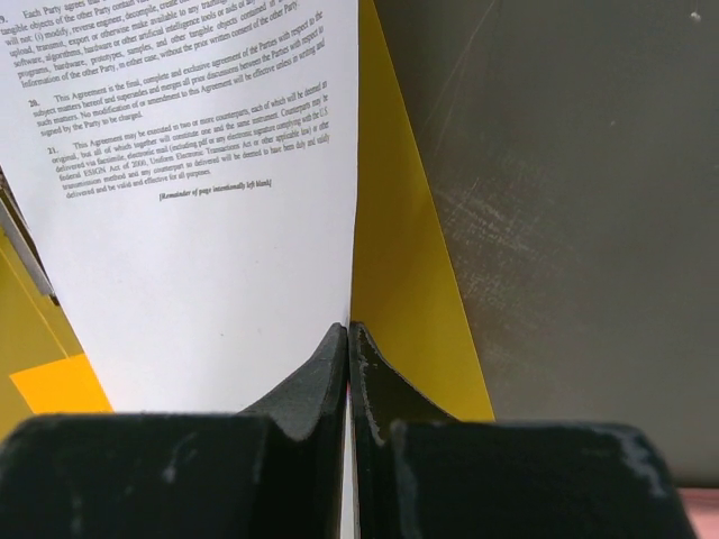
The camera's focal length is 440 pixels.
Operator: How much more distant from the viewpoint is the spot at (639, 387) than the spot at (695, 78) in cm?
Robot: Estimated 5.2 centimetres.
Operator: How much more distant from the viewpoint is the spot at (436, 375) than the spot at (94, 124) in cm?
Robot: Estimated 4.1 centimetres.
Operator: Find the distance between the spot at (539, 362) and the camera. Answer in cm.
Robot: Somewhere near 24.6 centimetres.
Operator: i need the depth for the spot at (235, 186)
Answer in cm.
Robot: The depth is 21.6 centimetres.
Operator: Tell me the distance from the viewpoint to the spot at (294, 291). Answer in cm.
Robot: Depth: 23.1 centimetres.
